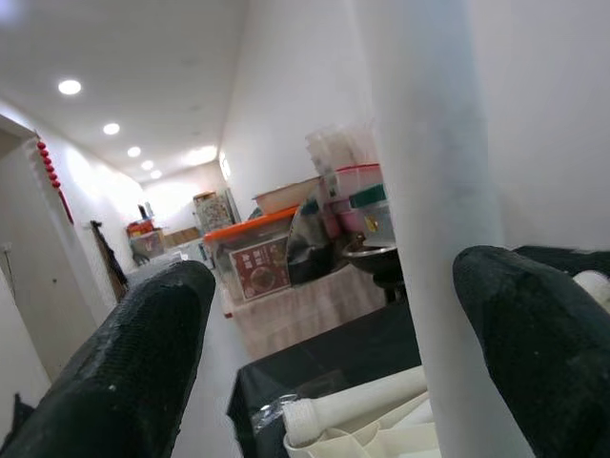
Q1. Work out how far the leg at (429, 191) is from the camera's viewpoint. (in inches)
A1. 4.1 inches.

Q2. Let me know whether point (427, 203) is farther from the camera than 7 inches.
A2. no

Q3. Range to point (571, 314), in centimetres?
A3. Close to 6.5 centimetres.

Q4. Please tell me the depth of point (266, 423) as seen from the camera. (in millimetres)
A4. Somewhere near 576 millimetres.

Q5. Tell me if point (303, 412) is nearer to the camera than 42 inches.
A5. yes

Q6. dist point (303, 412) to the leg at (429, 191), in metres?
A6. Straight line: 0.444 metres.

